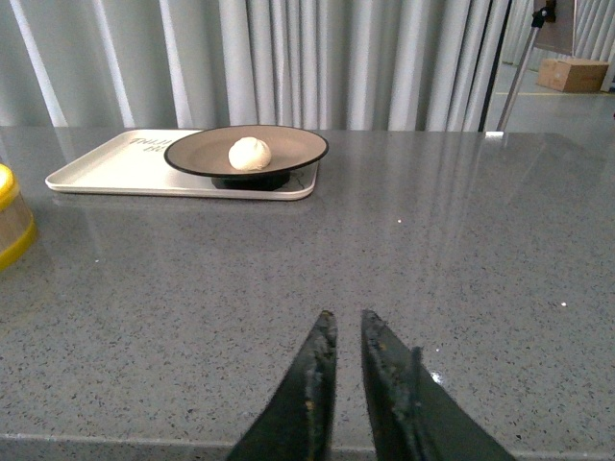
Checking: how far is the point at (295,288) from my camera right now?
348 mm.

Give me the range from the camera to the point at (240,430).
230 mm.

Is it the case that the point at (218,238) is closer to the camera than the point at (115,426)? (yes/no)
No.

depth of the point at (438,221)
458 mm.

